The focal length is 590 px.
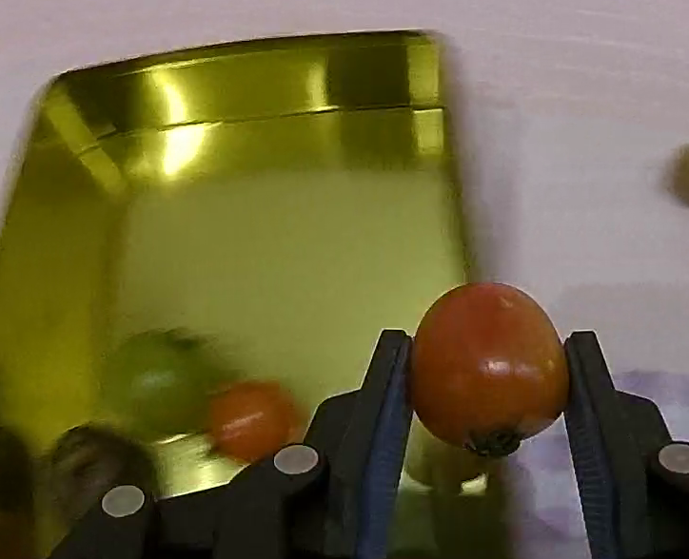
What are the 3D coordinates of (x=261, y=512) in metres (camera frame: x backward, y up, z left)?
(-0.075, -0.032, 0.013)

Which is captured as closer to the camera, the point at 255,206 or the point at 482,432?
the point at 482,432

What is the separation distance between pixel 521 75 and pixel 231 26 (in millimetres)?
154

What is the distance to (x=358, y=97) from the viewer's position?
0.239 meters

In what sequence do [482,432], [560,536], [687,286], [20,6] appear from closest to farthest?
[482,432] → [560,536] → [687,286] → [20,6]

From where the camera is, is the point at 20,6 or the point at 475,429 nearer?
the point at 475,429

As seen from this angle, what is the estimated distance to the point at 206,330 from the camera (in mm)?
221

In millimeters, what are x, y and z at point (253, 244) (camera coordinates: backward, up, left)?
(-232, 13, 36)

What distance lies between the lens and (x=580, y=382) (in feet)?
0.318

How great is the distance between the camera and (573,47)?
254 mm

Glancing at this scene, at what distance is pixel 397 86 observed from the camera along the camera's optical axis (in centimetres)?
23.1

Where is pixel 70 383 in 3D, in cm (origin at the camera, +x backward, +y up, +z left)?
(-22.0, -4.4, 11.3)

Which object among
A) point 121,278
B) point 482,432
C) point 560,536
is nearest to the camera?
point 482,432

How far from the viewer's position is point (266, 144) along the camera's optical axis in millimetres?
249

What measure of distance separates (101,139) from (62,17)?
5.00 inches

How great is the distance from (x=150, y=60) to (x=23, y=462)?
0.164 metres

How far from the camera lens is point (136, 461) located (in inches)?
7.76

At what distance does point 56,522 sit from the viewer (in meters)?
0.198

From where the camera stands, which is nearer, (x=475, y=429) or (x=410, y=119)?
(x=475, y=429)

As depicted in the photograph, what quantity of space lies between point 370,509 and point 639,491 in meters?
0.038

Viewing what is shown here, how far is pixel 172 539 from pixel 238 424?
103mm

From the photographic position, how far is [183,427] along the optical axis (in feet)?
0.624

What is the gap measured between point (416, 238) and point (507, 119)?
0.071 m
